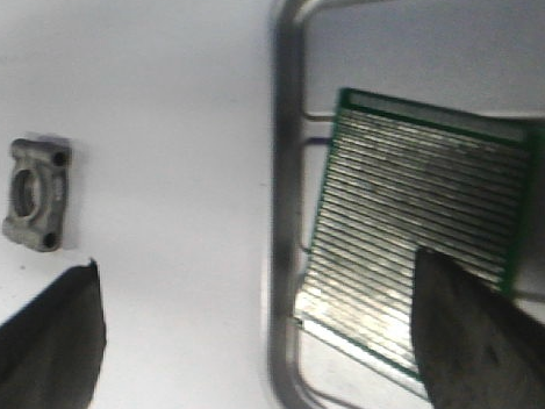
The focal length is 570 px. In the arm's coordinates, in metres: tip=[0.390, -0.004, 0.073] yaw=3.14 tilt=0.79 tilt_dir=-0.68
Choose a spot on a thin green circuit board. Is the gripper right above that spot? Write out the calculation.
Thin green circuit board: pixel (420, 176)
Going straight down, the gripper lands at: (399, 270)
Gap right in the picture ≈ 0.008 m
Gap up in the picture ≈ 0.027 m
Picture right, in the arm's axes = (cos(yaw), sin(yaw)) = (cos(3.14), sin(3.14)) = (-1.000, 0.002)
Picture up, in the arm's axes = (-sin(yaw), cos(yaw)) = (-0.002, -1.000)
Move = gap right · picture right + gap up · picture up = 0.008 · (-1.000, 0.002) + 0.027 · (-0.002, -1.000) = (-0.008, -0.027) m
Target = tip + move = (0.390, -0.004) + (-0.008, -0.027) = (0.382, -0.031) m
Distance to move = √((-0.008)² + (-0.027)²) = 0.028 m
Lined up (within 0.02 m)? 0.028 ≥ 0.02, so no
